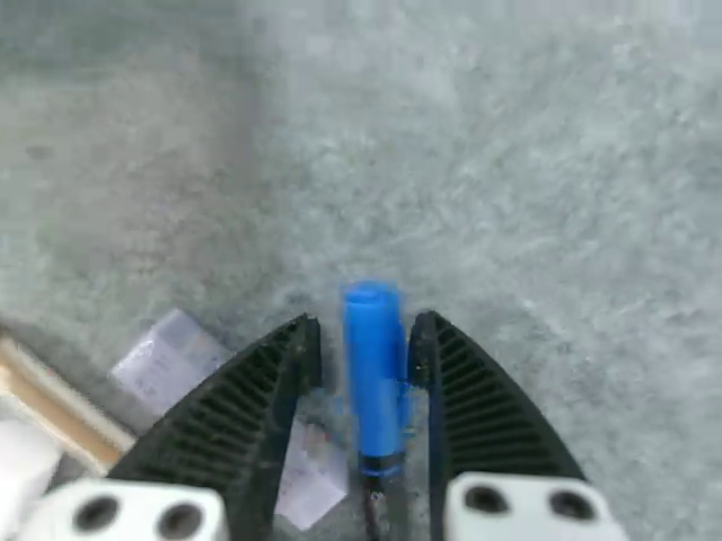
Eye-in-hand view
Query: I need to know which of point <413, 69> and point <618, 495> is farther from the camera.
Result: point <618, 495>
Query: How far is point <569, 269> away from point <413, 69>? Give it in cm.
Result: 5.8
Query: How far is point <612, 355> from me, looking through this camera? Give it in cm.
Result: 12.4
